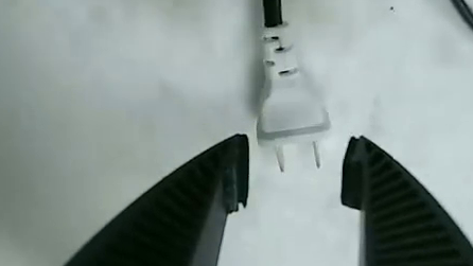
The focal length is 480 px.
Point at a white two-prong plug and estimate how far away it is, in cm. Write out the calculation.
Location: (294, 117)
Edges: (262, 95), (320, 100)
Size in the image = √((320 - 262)² + (100 - 95)²) = 58 px
Real size ≈ 1.9 cm
Distance = focal length · real size / size in the image = 480 · 1.9 / 58 = 15.7 cm
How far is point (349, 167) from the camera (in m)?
0.120
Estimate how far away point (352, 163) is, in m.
0.119
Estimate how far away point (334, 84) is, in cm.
15.6
